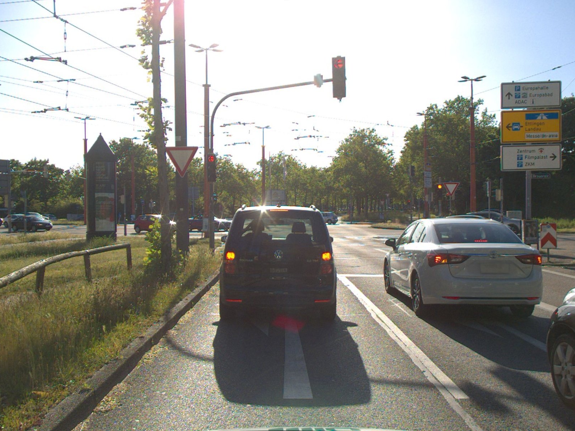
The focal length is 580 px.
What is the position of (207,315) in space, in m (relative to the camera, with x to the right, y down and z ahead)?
(-1.21, 1.43, 8.75)

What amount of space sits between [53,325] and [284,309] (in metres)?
3.30

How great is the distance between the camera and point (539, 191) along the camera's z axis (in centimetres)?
7267

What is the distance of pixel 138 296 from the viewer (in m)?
8.96

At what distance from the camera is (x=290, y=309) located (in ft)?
30.1

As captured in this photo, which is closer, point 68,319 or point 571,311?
point 571,311

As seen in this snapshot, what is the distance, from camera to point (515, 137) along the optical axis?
2246 cm

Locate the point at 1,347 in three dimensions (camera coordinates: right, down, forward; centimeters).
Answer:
(-254, 112, 514)

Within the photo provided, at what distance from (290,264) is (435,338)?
2147 mm

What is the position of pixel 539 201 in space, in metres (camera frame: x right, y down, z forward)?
(30.39, -1.59, 70.06)

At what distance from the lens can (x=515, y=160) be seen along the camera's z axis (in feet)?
73.7

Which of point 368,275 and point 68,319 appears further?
point 368,275

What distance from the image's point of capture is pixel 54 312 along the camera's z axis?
273 inches

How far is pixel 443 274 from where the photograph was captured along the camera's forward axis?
27.2 ft

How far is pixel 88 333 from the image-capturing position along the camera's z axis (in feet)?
21.3

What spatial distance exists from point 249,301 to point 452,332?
9.05 feet

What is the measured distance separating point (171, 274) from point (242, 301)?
4.37m

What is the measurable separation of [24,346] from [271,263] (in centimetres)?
346

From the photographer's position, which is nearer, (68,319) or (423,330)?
(68,319)

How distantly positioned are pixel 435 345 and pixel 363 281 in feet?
21.1

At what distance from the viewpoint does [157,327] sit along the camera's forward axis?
719cm

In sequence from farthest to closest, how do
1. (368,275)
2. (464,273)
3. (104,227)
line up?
(104,227), (368,275), (464,273)

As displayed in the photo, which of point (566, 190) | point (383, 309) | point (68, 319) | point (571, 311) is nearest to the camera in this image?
point (571, 311)
